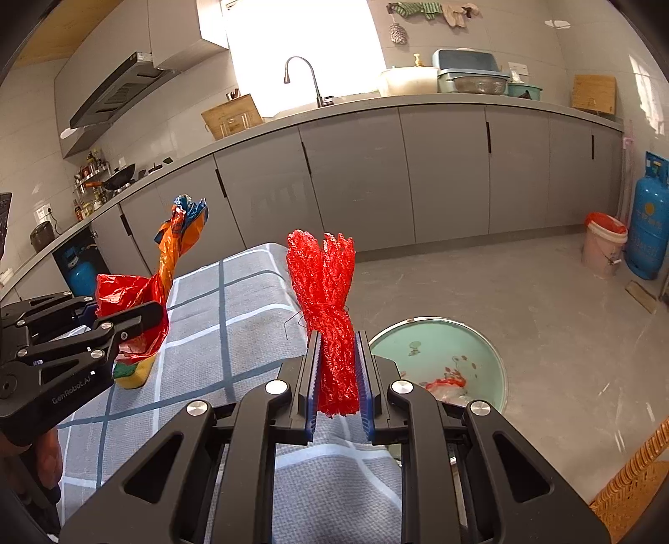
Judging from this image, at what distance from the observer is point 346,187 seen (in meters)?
1.097

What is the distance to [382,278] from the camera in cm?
118.1

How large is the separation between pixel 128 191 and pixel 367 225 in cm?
141.5

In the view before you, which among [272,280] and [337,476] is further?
[272,280]

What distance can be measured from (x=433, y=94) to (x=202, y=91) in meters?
1.496

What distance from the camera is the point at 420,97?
0.830 meters

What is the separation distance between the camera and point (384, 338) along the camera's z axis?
14.69 inches

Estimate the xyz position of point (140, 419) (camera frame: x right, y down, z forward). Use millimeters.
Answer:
(-228, 168, 201)

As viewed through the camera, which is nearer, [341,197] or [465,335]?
[465,335]

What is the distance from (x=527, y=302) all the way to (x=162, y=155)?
245.8 centimetres

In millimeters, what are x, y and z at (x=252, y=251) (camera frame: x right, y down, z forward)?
(-168, -47, 508)

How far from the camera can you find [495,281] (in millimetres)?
974

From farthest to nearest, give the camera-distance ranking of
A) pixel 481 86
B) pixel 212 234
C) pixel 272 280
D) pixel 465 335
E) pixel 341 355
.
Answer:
1. pixel 212 234
2. pixel 481 86
3. pixel 272 280
4. pixel 465 335
5. pixel 341 355

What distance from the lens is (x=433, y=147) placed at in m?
0.957

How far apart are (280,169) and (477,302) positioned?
100.1cm

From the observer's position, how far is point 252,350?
0.902 feet

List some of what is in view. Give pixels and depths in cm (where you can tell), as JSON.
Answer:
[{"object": "round pale-green bin", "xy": [481, 347], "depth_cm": 31.9}, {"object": "bunched red mesh net", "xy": [328, 301]}]

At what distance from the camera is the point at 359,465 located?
170mm
